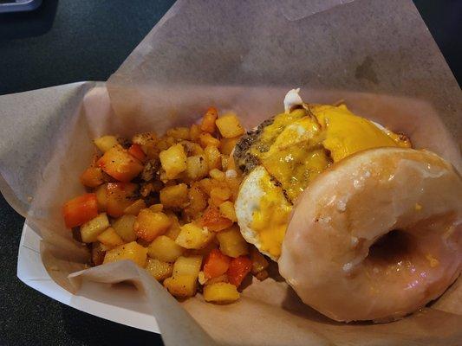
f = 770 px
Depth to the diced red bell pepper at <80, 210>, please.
Maybe 378 mm.
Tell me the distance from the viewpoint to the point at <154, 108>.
That's 408 mm.
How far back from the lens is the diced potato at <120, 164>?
Around 382 mm.
